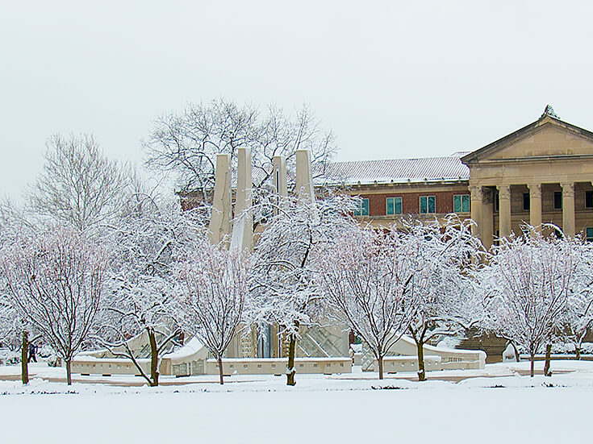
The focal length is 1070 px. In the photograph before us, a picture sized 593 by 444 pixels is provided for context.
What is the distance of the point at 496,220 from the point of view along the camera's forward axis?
74.5 meters

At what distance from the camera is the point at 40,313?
1141 inches

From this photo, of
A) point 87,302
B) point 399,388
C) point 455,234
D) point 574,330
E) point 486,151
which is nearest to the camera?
point 399,388

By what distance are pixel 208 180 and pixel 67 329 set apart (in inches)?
912

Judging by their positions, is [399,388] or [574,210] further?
[574,210]

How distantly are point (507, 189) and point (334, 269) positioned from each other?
4240 centimetres

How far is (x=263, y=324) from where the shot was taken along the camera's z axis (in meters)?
35.1

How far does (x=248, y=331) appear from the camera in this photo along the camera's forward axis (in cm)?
3448

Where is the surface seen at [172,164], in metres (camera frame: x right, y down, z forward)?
(-6.00, -2.77, 51.80)

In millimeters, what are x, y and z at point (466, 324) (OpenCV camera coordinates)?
(5250, 3160, 32960)

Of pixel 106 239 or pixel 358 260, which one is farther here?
pixel 106 239

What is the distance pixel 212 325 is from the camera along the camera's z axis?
1144 inches

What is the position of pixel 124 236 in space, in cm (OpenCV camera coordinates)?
(-615, 52, 3839)

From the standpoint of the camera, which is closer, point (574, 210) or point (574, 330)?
point (574, 330)

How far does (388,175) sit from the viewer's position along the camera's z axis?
7869 cm

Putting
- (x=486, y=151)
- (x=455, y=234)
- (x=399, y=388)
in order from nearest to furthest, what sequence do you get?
(x=399, y=388)
(x=455, y=234)
(x=486, y=151)

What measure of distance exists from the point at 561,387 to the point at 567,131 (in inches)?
1854

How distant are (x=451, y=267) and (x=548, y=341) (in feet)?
11.8

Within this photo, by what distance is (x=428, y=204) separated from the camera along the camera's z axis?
76526 millimetres

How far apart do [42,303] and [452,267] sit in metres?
12.1

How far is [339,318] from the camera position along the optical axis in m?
32.7

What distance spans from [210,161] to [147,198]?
8011mm

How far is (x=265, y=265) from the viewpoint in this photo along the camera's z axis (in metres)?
35.8
